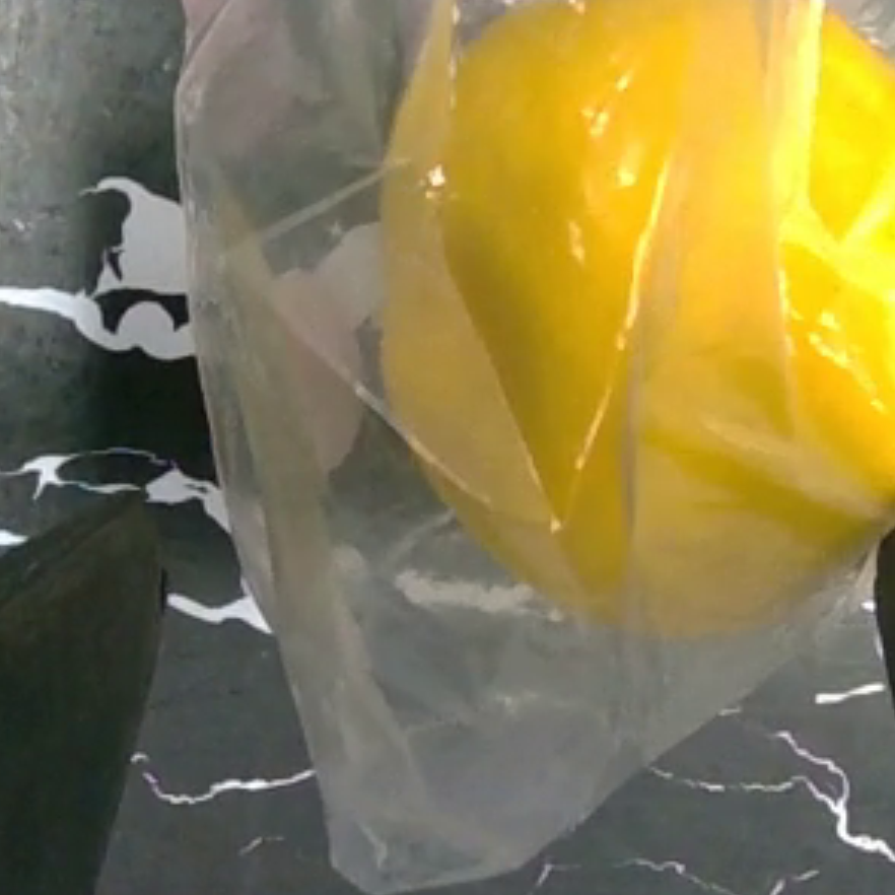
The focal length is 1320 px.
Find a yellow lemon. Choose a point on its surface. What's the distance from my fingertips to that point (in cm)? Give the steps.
Where the fingertips would meet: pixel (515, 515), depth ≈ 14.9 cm
Yellow lemon: pixel (704, 318), depth ≈ 12.9 cm
Ahead = object depth - fingertip depth = 12.9 - 14.9 = -2.0 cm
Right of the fingertips ≈ 1.9 cm
Down from the fingertips ≈ -2.2 cm
Straight-line distance = √(ahead² + right² + down²) = √((-2.0)² + 1.9² + (-2.2)²) = 3.5 cm
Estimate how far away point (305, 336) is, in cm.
18.1
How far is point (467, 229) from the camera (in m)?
0.137
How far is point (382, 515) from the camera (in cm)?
18.8
